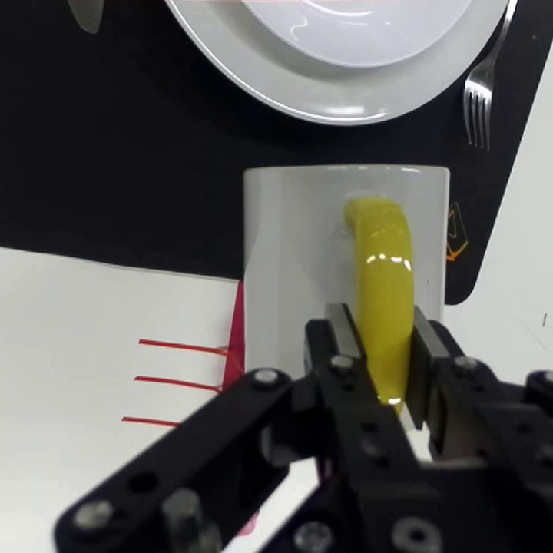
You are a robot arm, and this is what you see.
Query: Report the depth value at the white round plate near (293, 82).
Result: 29 centimetres
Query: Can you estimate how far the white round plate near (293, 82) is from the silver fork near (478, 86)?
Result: 15 centimetres
